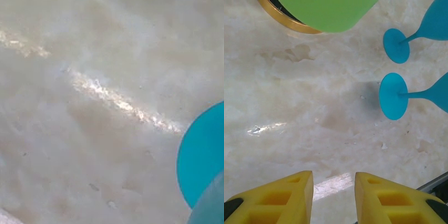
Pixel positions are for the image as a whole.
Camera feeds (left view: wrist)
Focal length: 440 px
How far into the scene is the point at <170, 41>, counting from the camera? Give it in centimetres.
Measured from the camera, the point at <170, 41> is 28.4 centimetres away.
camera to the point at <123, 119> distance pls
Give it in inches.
From the viewpoint of this photo, the point at <123, 119> is 11.3 inches away.
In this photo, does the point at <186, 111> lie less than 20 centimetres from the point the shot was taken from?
No
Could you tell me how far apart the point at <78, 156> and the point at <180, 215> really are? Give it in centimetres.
The straight-line distance between the point at <78, 156> and the point at <180, 215> is 7.7 centimetres.
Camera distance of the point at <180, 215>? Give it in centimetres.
From where the picture was taken, the point at <180, 215> is about 27.6 centimetres away.
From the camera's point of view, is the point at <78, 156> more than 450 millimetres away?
No
